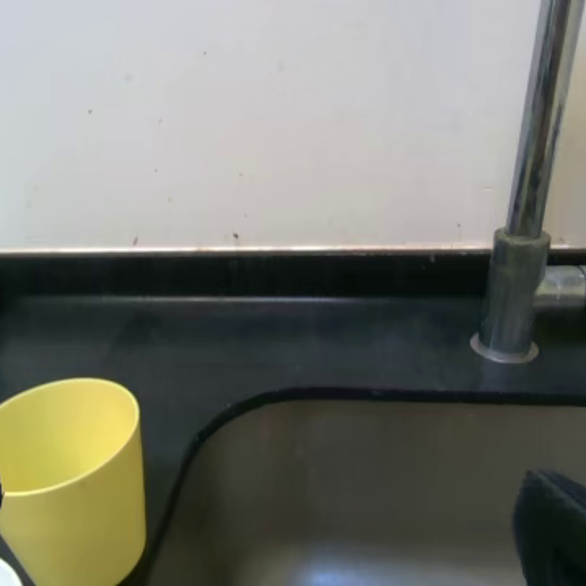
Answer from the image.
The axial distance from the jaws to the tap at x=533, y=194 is 10.6in.
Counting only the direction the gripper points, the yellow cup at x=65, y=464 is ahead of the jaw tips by 4.9in.
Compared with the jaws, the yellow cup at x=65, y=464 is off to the left.
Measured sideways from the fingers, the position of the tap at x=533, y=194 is 6.9in right.
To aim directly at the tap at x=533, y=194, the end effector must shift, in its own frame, down.
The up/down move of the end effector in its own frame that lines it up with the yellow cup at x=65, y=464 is 4.9in down.
